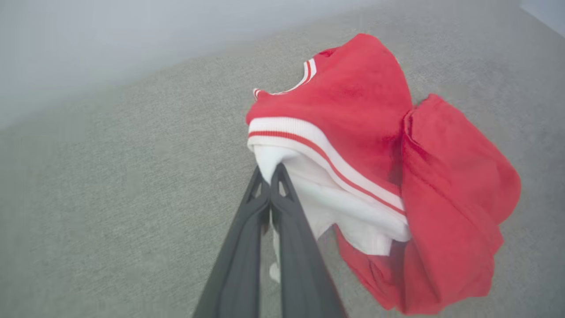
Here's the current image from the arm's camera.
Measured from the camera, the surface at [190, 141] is 24.6 centimetres away.
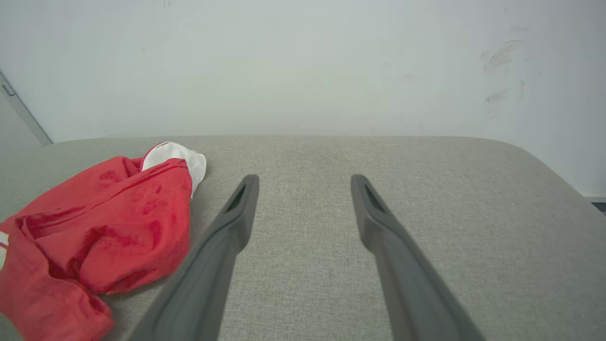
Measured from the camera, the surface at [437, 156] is 36.9 centimetres away.
